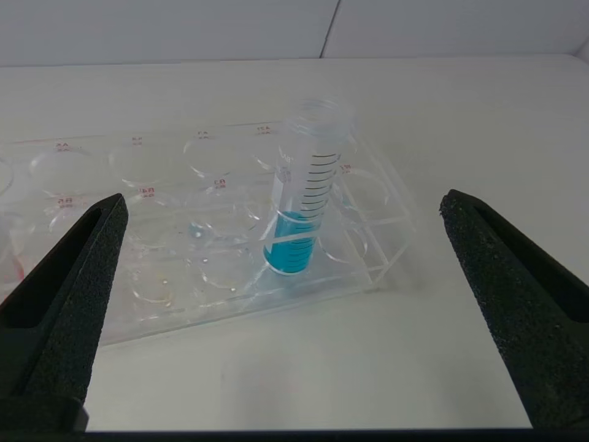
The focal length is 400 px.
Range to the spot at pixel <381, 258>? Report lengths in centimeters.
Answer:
30 cm.
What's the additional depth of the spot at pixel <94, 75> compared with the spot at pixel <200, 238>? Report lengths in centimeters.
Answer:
6 cm.
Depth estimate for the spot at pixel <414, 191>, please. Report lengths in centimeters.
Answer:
35 cm.
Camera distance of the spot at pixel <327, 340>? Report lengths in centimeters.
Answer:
25 cm.
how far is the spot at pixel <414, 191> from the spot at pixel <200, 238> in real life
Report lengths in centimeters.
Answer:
19 cm.
